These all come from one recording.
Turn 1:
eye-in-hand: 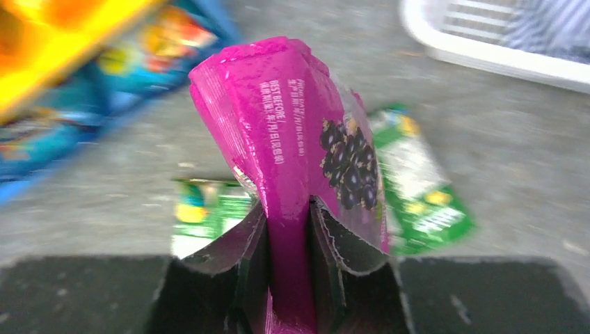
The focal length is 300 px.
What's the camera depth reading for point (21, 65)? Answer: 29.9 cm
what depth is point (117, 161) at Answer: 43.6 cm
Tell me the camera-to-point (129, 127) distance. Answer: 43.7 cm
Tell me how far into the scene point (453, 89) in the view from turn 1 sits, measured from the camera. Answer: 34.0 cm
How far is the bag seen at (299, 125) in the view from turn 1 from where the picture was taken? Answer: 11.8 cm
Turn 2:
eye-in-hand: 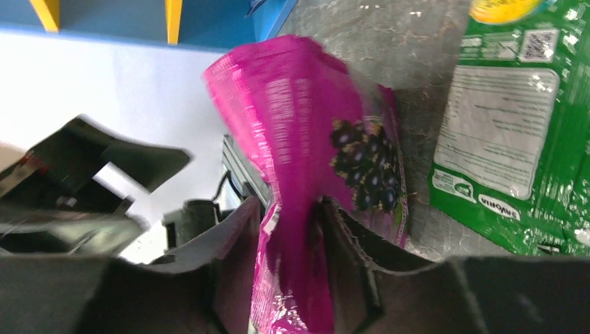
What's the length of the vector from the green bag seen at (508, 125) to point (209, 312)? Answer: 14.5 cm
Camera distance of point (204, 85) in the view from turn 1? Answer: 12.7 cm
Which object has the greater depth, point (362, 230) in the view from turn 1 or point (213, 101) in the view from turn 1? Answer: point (362, 230) in the view from turn 1
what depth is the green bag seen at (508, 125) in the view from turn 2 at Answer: 13.5 cm
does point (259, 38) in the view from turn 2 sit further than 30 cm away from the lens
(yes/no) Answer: yes
